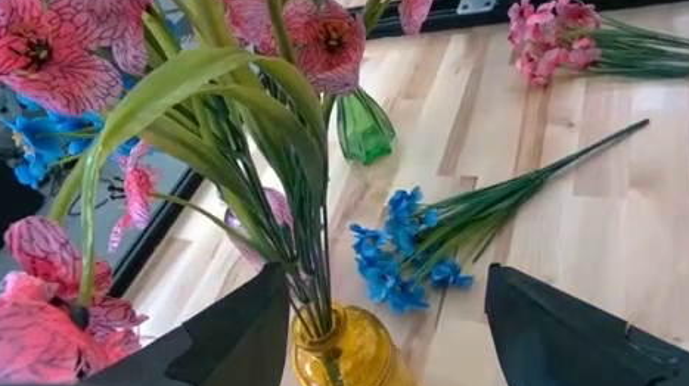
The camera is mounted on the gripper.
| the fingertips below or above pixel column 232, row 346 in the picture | above |
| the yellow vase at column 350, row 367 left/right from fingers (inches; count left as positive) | 0.3 |
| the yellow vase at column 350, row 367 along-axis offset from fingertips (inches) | 5.4 |
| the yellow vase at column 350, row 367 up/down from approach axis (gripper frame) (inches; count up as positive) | -5.3 |
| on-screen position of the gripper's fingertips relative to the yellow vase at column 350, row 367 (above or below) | above |
